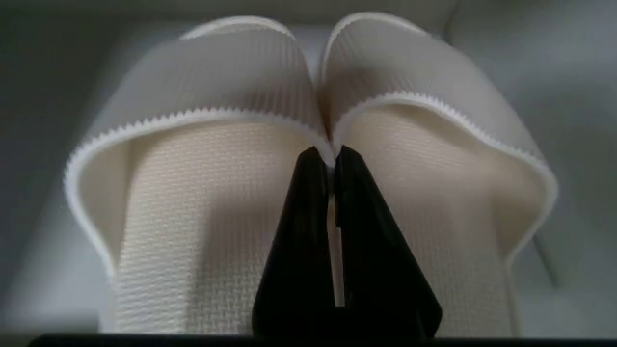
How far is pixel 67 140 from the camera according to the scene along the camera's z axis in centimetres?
20.7

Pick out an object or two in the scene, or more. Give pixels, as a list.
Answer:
- slippers [193,193]
